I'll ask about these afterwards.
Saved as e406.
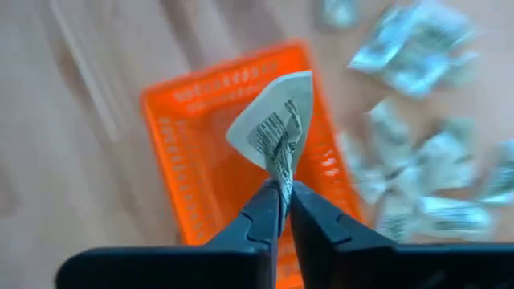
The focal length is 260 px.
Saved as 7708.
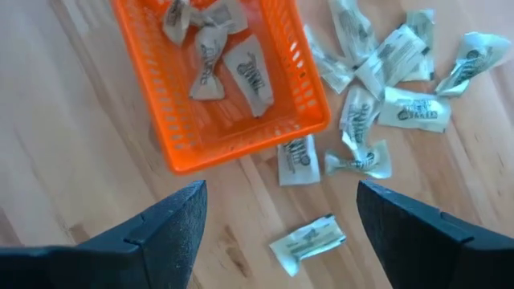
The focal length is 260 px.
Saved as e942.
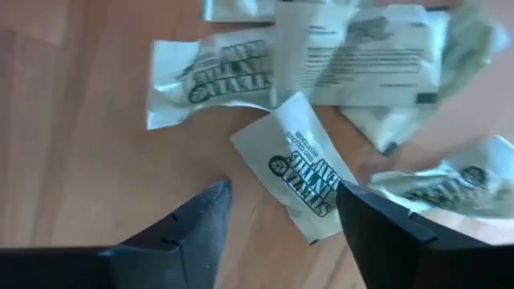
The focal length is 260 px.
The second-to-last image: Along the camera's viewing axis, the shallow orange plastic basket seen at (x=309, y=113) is 19.7 cm out.
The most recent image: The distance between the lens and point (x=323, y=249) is 11.8 cm.
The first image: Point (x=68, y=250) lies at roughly 22.6 cm from the camera.
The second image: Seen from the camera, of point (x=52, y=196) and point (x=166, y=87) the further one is point (x=52, y=196).
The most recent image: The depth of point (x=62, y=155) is 9.9 cm.
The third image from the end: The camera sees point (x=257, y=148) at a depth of 10.2 cm.
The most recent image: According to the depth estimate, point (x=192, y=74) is 9.0 cm from the camera.
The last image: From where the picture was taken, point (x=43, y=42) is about 8.8 cm away.
